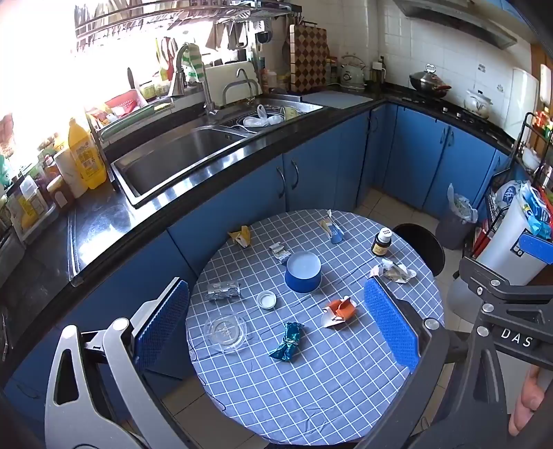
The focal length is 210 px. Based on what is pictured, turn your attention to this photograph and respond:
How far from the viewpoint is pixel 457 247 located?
3.663 feet

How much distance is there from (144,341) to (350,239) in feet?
1.74

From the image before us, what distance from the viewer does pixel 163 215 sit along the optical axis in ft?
1.27

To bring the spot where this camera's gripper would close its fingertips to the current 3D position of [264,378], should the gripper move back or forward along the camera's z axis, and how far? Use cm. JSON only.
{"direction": "forward", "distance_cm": 17.9}

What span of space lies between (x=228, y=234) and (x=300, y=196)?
1.082 ft

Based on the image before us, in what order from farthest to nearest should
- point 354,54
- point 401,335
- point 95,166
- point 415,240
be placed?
point 354,54, point 415,240, point 95,166, point 401,335

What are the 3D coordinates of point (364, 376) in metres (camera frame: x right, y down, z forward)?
(0.163, 0.285, 0.292)

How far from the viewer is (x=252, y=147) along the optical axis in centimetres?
53.7

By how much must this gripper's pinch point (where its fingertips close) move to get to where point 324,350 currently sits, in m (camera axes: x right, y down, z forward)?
(0.092, 0.206, 0.212)

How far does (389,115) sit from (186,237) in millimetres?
1437

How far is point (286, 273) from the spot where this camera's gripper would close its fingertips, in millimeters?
319

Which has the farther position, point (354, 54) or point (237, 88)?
point (354, 54)

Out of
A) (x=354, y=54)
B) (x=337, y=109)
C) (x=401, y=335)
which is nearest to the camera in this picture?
(x=401, y=335)

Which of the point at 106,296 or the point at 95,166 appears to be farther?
the point at 95,166

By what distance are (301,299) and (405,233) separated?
482mm

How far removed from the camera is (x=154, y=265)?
16.05 inches

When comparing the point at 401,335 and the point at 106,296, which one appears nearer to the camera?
the point at 401,335

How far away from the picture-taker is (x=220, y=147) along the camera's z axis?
0.80 metres

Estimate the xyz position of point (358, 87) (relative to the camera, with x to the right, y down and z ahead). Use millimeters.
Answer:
(604, -986, 1245)

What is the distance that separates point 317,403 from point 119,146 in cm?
97.8

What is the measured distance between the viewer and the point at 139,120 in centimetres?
52.5

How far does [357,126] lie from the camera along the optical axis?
0.91 m

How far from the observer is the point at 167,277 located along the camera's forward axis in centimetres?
45.1

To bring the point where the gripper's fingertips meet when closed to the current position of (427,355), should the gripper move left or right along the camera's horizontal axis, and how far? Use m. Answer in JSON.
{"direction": "right", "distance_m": 0.053}

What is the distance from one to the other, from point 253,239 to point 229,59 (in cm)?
90.9

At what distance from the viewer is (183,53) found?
47.2 centimetres

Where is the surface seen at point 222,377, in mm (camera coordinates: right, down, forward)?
(-100, 288, 310)
